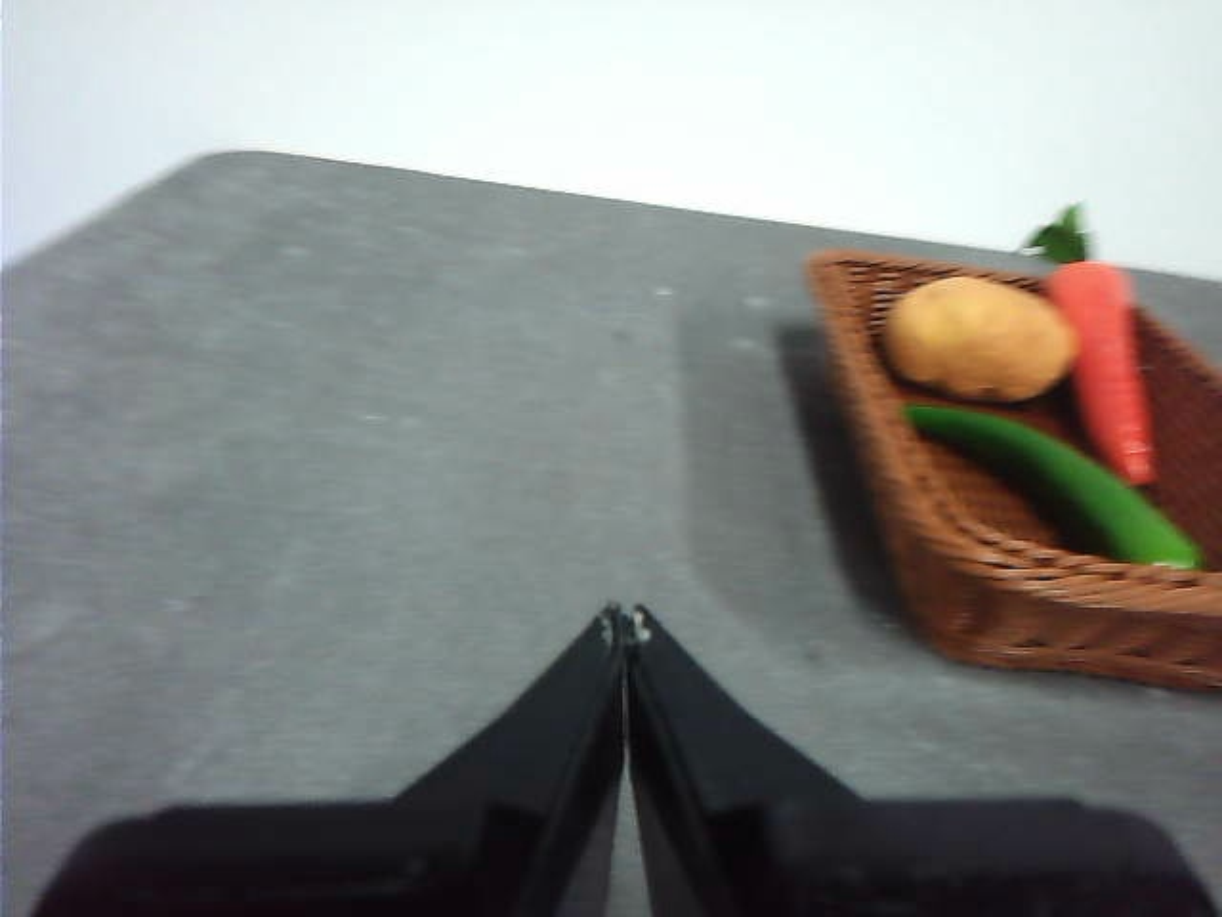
Input: What is the longest dimension of the yellow-orange fruit at x=978, y=337? I need it in cm. Just the number.
Output: 9.5
Input: The wicker basket at x=938, y=556 and the pepper at x=1056, y=482: which one is nearer to the camera?
Output: wicker basket
Input: To pick up the yellow-orange fruit at x=978, y=337, how wide is it across? I need it in cm. Just the number.
Output: 6.2
